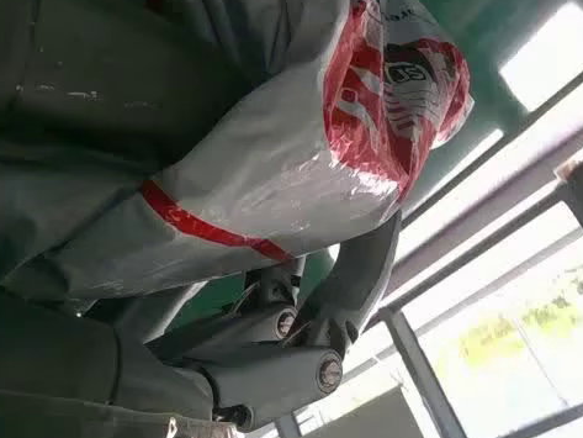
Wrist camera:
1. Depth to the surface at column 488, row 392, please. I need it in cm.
That's 220.8 centimeters.
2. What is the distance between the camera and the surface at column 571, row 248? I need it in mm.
2118 millimeters.
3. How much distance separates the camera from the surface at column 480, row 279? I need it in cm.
The camera is 227.6 centimeters from the surface at column 480, row 279.
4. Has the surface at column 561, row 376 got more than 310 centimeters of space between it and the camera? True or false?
False
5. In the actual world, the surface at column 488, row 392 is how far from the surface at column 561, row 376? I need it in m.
It's about 0.298 meters.
